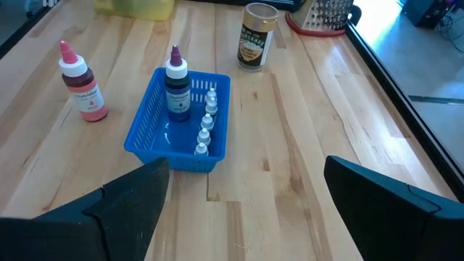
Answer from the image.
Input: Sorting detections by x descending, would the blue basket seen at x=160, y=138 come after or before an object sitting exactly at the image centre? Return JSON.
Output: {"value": "after"}
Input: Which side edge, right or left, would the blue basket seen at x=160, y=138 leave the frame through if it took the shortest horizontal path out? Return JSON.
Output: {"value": "left"}
